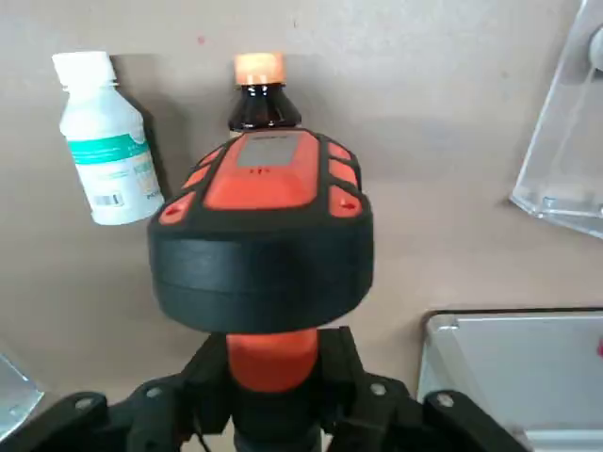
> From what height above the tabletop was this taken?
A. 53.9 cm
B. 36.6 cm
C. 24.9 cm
C. 24.9 cm
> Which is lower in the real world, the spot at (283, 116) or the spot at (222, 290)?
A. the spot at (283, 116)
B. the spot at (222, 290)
A. the spot at (283, 116)
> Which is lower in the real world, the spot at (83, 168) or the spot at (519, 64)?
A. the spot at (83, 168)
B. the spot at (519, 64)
B. the spot at (519, 64)
